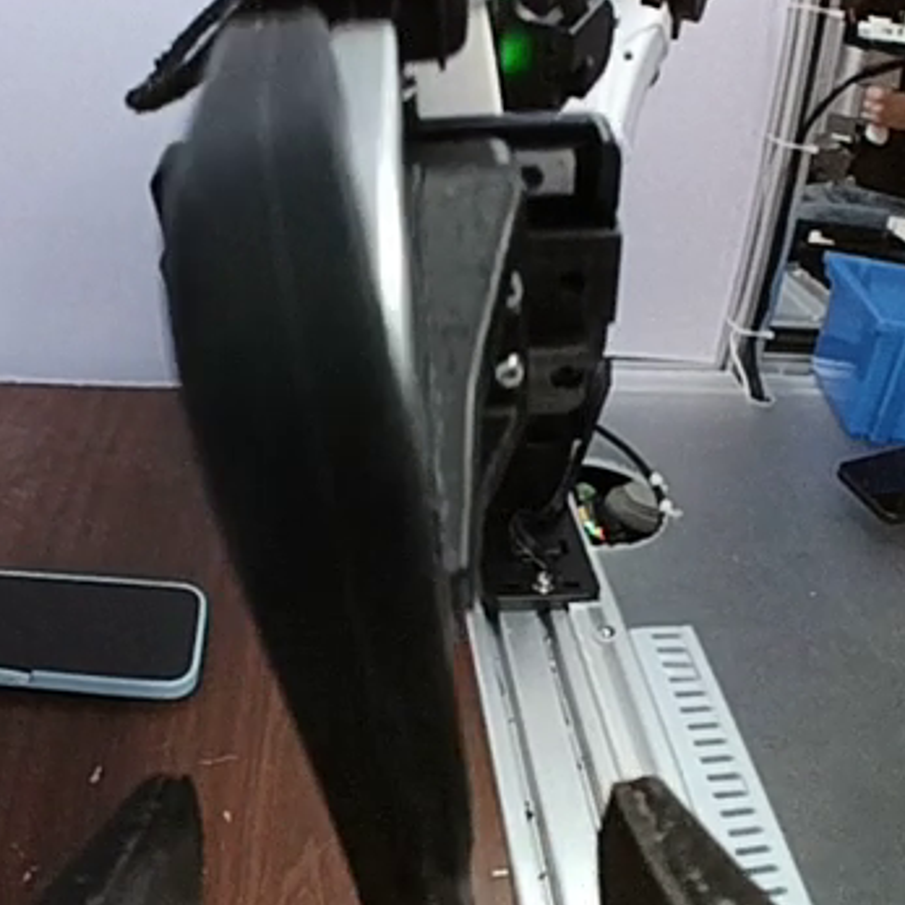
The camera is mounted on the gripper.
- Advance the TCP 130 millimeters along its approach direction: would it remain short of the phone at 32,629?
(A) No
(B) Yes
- B
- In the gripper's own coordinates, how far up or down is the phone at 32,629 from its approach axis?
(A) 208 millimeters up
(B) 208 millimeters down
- B
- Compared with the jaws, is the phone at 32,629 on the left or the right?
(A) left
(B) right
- A
